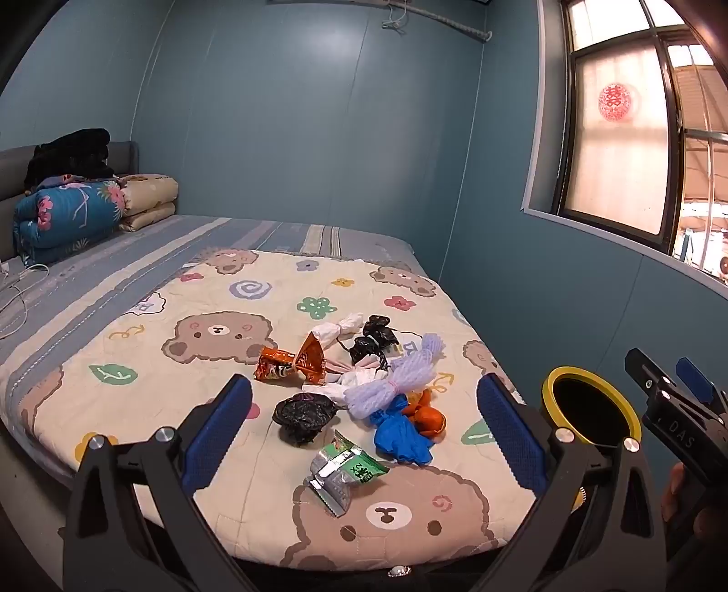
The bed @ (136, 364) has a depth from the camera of 35 cm.
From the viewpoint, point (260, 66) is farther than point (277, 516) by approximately 117 cm.
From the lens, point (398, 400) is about 41 cm away.
